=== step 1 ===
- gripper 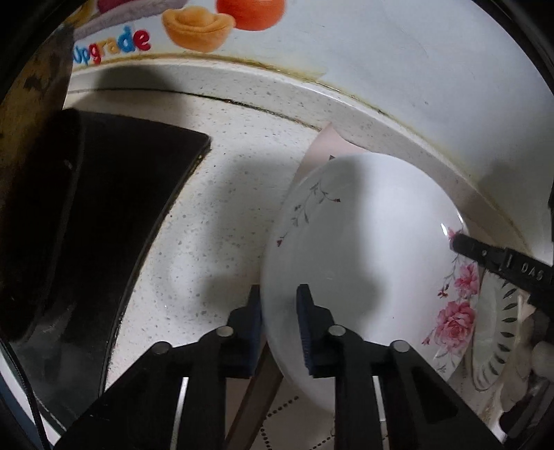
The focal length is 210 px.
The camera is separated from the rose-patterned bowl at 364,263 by 15.4 centimeters.
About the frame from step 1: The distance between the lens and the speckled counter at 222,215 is 15.8 centimeters.
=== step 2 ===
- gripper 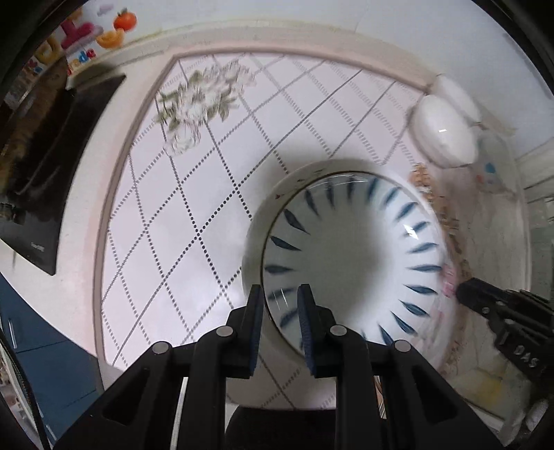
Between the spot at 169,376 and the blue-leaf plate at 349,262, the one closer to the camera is the spot at 169,376.
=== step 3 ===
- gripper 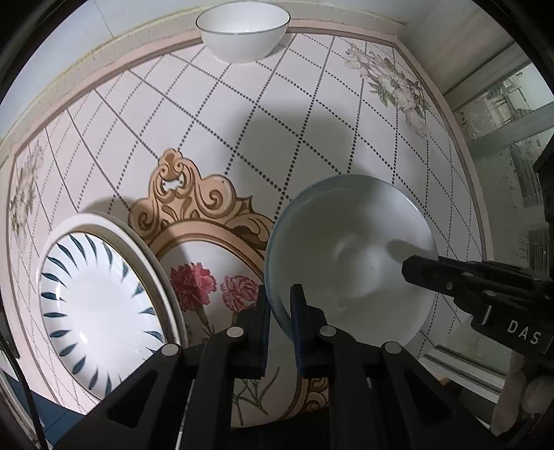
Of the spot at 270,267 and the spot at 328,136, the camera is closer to the spot at 270,267.
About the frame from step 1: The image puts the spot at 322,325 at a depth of 8.2 centimeters.
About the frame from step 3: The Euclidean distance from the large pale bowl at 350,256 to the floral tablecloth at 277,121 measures 15.0 centimeters.
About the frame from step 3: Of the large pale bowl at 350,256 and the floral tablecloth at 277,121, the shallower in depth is the large pale bowl.
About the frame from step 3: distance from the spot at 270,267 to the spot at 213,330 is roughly 11.3 centimeters
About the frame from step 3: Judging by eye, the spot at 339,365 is 5.7 centimeters from the camera.
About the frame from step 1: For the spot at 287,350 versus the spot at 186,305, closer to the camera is the spot at 287,350.
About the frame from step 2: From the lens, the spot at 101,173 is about 21.8 centimeters away.
